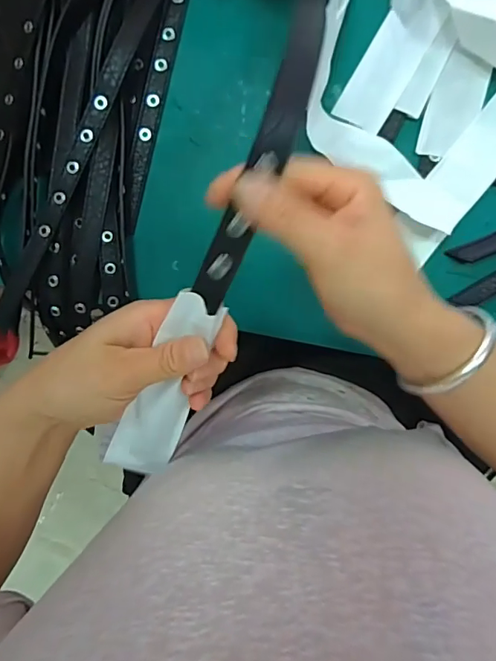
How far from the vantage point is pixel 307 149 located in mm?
390

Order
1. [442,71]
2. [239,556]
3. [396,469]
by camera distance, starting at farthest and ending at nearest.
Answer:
[442,71]
[396,469]
[239,556]

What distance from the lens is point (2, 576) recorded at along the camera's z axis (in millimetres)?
355

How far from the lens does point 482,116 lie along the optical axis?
0.40m

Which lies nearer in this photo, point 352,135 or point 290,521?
point 290,521

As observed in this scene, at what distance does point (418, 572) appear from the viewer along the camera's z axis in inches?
9.07

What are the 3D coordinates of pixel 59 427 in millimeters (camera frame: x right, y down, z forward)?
(-117, 60, 296)

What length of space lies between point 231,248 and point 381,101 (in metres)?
0.24

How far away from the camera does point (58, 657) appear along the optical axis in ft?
0.77

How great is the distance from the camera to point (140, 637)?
0.22 metres

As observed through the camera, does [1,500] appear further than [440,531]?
Yes

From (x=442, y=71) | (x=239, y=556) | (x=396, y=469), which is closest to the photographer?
(x=239, y=556)

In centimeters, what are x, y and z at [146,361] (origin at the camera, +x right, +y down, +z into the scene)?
(-5.7, 1.7, 26.8)

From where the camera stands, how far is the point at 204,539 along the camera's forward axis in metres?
0.26

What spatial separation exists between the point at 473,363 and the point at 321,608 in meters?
0.15

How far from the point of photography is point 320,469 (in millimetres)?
296

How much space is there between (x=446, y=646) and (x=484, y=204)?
337 mm

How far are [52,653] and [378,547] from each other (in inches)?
6.67

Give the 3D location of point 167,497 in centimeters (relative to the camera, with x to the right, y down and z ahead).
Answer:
(-4.8, 9.9, 28.8)

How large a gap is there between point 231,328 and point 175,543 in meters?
0.12

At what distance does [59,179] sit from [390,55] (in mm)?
301

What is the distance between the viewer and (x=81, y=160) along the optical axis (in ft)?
1.32

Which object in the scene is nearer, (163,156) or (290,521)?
(290,521)
